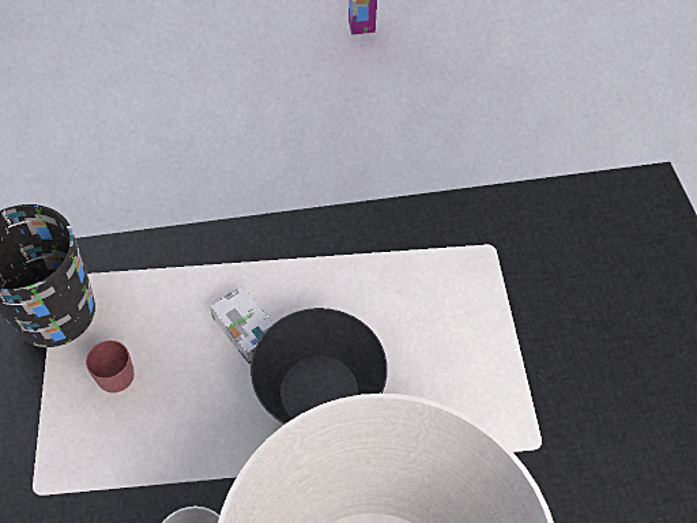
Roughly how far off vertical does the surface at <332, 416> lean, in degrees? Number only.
4
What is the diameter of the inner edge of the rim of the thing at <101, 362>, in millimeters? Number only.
37
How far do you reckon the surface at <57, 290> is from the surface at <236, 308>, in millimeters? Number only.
167
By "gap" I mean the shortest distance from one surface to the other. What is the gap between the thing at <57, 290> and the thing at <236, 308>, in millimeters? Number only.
115
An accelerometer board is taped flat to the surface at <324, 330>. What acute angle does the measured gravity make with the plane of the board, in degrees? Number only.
25
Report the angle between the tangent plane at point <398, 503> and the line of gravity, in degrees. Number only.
11
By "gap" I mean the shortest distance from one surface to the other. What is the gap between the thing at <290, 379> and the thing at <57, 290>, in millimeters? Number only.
174
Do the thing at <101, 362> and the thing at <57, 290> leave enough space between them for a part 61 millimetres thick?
no
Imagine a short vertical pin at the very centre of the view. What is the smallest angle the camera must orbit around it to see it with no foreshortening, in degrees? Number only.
57
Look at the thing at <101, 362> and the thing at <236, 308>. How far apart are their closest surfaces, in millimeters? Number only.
89
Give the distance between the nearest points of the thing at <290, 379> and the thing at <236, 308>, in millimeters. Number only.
15
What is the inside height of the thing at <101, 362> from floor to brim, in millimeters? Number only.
33
